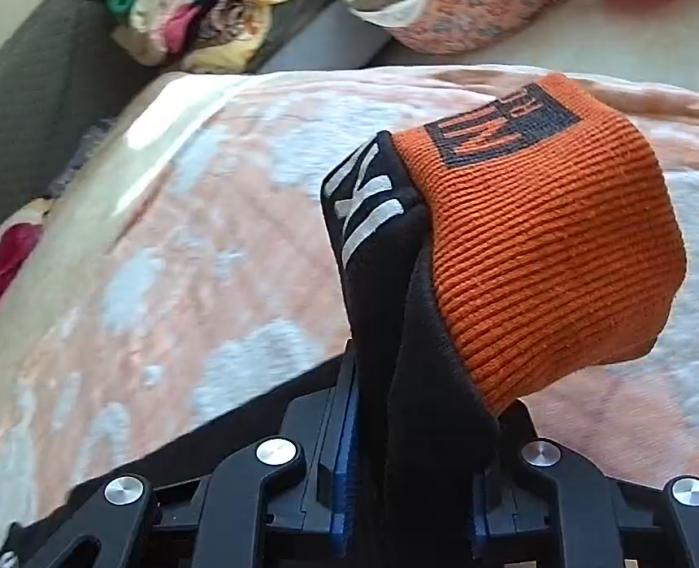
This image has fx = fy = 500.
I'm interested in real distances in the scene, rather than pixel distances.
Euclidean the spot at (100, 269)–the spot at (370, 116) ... 43.9 cm.
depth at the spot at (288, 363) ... 22.8 cm.
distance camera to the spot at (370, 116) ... 32.4 cm.
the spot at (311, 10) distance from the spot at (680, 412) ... 154.6 cm.
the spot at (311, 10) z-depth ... 137.1 cm.
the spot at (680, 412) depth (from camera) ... 11.4 cm.
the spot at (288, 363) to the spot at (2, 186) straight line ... 197.4 cm.
